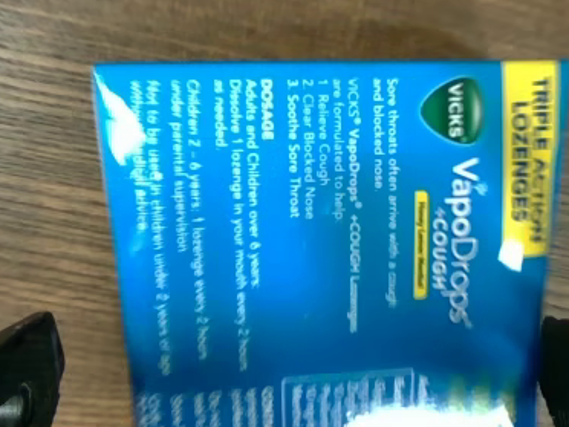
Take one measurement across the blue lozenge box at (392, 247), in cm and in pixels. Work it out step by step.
Real size ≈ 7.6 cm
Edge pixels: (115, 247), (548, 247)
Size in pixels = 548 - 115 = 433 px
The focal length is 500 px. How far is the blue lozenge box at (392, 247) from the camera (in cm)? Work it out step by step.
Distance from the camera = focal length · real size / size in pixels = 500 · 7.6 / 433 = 8.8 cm
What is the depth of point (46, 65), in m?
0.104
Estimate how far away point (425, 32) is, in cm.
11.3
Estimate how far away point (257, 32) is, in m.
0.109
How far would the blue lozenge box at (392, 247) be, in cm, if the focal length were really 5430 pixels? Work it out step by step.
Distance from the camera = focal length · real size / size in pixels = 5430 · 7.6 / 433 = 95.3 cm
